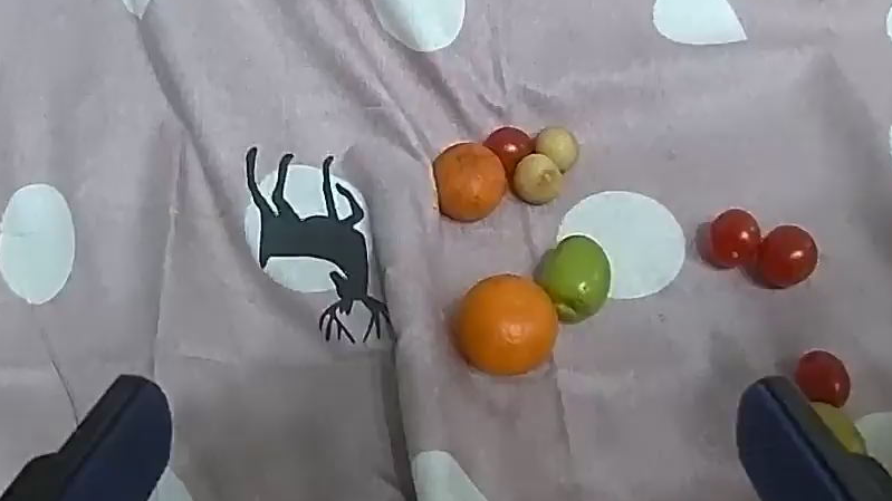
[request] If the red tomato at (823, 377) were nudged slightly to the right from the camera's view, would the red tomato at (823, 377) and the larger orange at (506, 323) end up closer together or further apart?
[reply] Further apart
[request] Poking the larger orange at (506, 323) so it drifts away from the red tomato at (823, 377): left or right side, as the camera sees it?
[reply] Right
